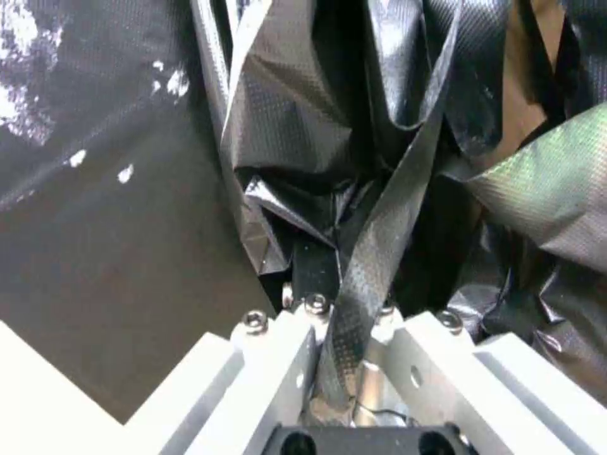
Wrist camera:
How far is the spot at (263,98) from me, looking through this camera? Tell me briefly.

0.090 meters or so.

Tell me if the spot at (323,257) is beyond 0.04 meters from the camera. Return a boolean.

true

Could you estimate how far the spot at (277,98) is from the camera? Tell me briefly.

0.090 meters.

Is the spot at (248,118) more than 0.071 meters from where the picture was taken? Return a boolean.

true

